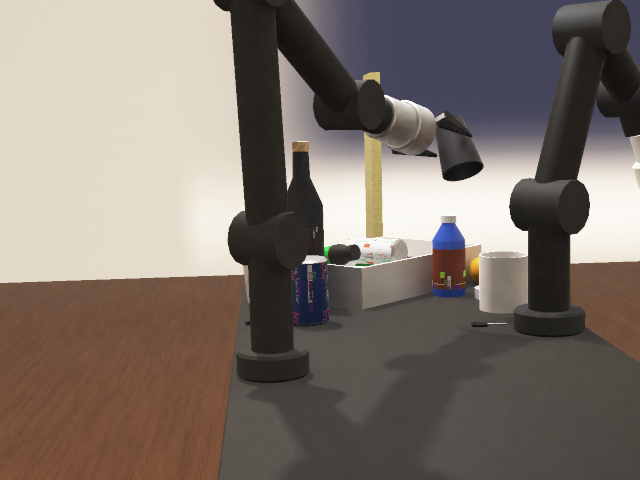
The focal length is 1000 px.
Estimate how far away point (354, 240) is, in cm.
207.5
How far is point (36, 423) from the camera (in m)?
3.345
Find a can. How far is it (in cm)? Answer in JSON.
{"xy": [310, 292], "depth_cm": 165.4}
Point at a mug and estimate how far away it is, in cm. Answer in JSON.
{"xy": [502, 281], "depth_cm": 171.9}
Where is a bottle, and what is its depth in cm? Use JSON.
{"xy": [448, 259], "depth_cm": 188.1}
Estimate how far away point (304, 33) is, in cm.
134.7
